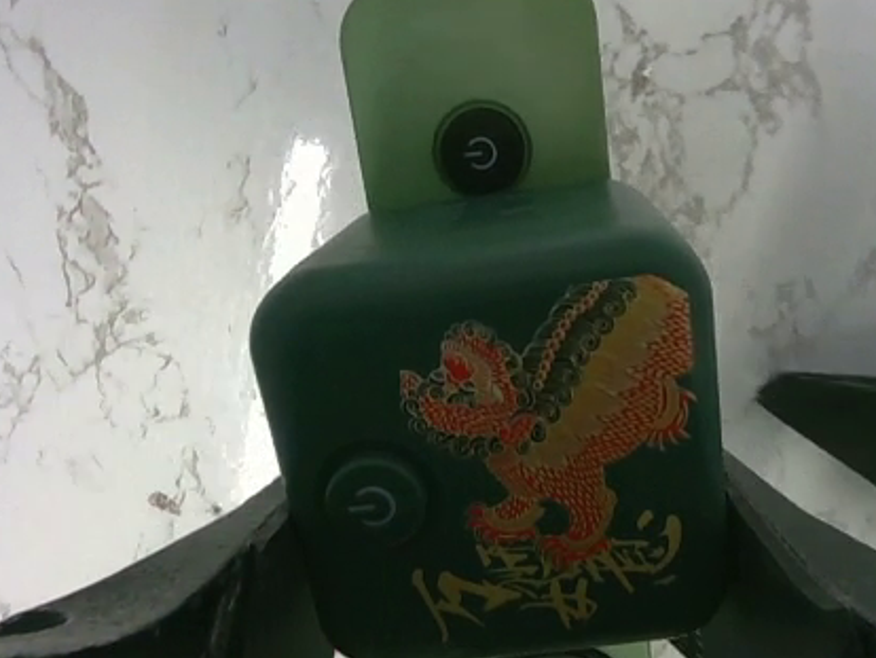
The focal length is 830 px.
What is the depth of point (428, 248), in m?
0.101
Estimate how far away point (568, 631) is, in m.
0.110
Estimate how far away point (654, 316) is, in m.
0.097
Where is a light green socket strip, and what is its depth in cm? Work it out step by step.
Position in the image: (502, 34)
Edges: (349, 99), (599, 67)
Size in the image = sqrt((599 - 349)^2 + (99 - 67)^2) = 252 px
Actual size ≈ 4.3 cm
Depth = focal length * actual size / size in the image = 830 * 4.3 / 252 = 14.2 cm
